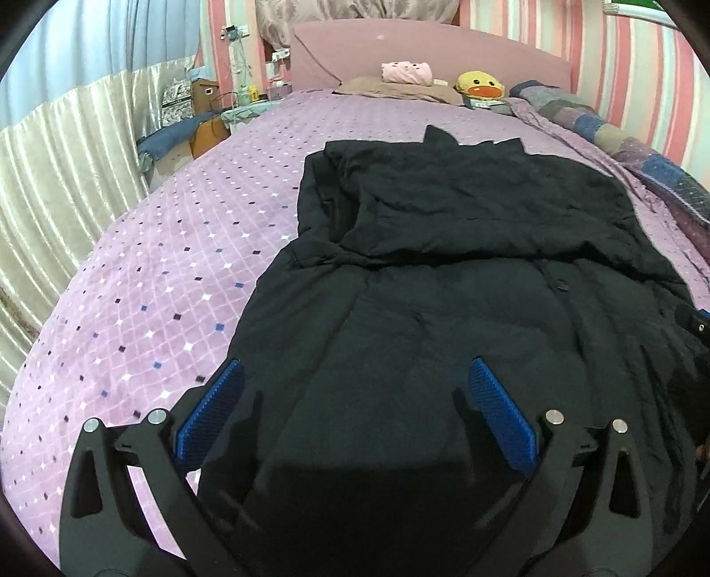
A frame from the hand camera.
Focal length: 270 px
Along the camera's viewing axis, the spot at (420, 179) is 9.3 inches out.
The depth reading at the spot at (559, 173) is 8.7 inches.
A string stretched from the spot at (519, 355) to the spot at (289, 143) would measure 23.9 inches.
